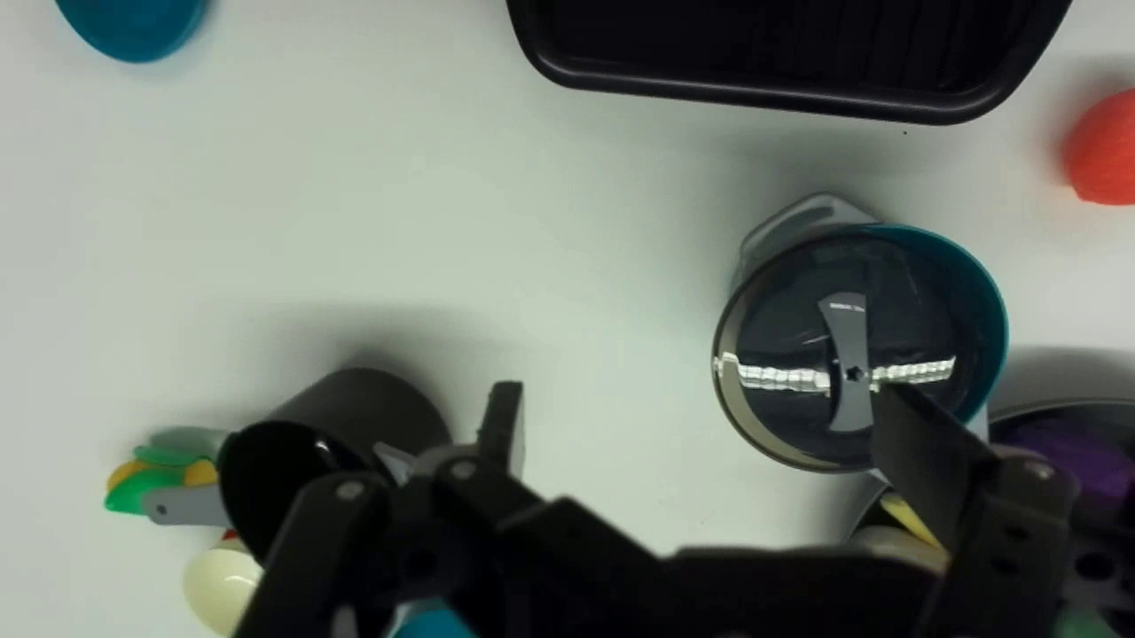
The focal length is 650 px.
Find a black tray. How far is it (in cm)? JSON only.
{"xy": [904, 60], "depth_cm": 32.1}
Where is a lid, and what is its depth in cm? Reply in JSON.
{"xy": [845, 320], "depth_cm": 28.4}
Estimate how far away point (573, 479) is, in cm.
42.4
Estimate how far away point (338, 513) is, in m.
0.102
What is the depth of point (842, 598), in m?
0.087
